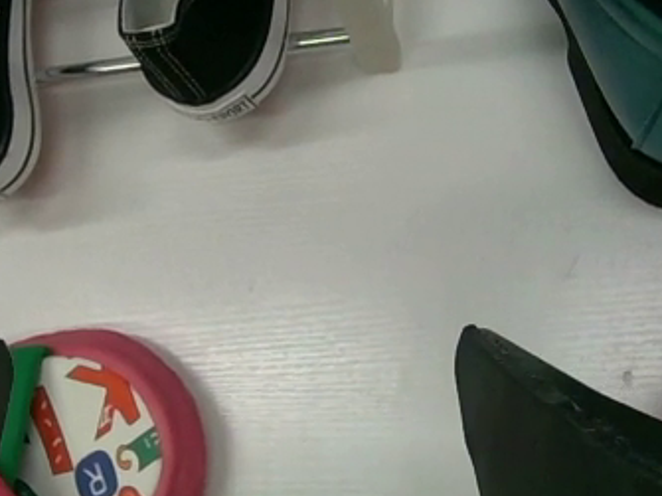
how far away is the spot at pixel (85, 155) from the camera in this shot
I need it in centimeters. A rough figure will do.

I'd estimate 41 cm.

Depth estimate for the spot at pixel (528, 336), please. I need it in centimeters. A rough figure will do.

That's 33 cm.

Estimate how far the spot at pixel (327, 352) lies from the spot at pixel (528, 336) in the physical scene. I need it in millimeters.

Just about 87 mm.

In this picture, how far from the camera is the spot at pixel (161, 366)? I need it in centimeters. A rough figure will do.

About 35 cm from the camera.

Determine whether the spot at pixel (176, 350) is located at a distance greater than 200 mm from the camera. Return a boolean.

true

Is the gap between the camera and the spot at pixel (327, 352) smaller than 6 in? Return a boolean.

false

